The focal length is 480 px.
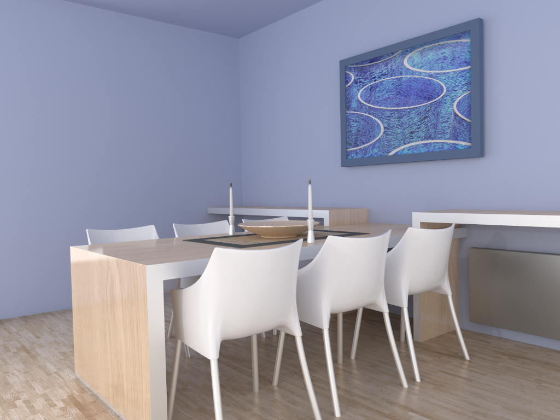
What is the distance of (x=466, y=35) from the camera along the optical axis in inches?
127

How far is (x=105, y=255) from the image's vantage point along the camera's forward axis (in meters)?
2.24

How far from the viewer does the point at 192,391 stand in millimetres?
2439

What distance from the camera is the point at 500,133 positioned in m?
3.15

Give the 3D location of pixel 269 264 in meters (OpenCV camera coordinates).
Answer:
(-0.04, 0.21, 1.89)

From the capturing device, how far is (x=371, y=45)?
3.94 metres

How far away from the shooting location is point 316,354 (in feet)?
9.65

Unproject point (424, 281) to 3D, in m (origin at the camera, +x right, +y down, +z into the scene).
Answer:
(0.79, 0.39, 2.65)

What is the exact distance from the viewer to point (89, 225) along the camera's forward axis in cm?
439

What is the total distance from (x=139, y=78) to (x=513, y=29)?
128 inches

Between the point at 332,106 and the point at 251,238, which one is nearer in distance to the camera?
the point at 251,238

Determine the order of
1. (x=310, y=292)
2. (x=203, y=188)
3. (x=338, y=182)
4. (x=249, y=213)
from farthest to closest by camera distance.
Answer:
(x=203, y=188), (x=249, y=213), (x=338, y=182), (x=310, y=292)

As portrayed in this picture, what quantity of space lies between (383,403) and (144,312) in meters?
1.18

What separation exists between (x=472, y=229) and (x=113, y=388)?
2454mm

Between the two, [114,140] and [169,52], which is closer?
[114,140]

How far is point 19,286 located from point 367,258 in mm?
3155

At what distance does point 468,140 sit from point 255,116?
254cm

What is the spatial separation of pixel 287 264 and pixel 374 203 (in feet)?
7.08

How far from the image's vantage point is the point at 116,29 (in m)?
4.52

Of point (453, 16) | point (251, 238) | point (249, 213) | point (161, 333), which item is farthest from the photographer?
point (249, 213)

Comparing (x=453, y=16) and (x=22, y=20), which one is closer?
(x=453, y=16)

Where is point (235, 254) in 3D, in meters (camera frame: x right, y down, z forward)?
(-0.17, 0.16, 1.82)

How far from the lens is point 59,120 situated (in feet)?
13.8
